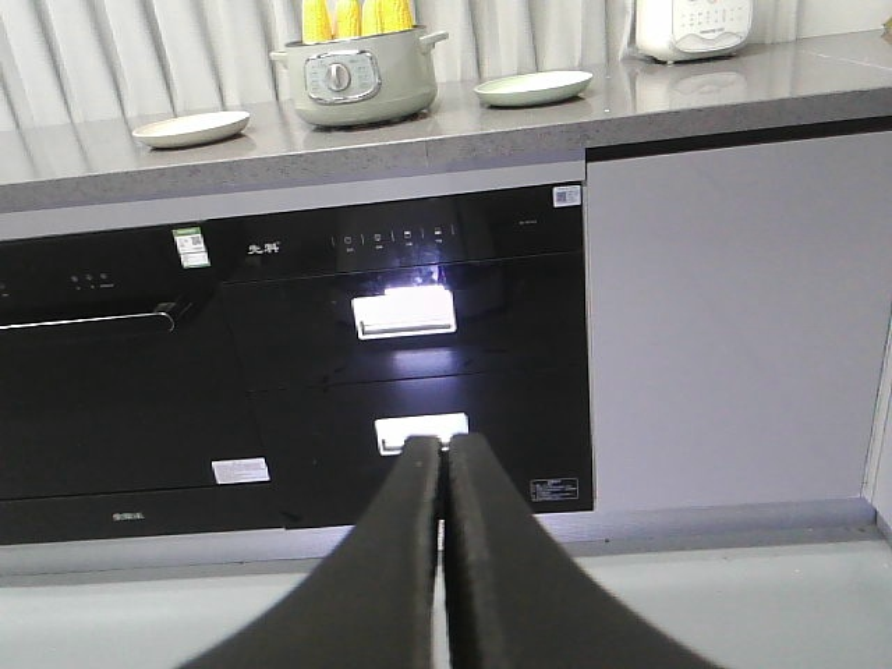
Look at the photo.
the pot depth: 106.1 cm
lens-to-white appliance near [673, 28] distance: 129.3 cm
the pot length estimate: 23.3 cm
depth at the corn near [311, 21]: 116.1 cm
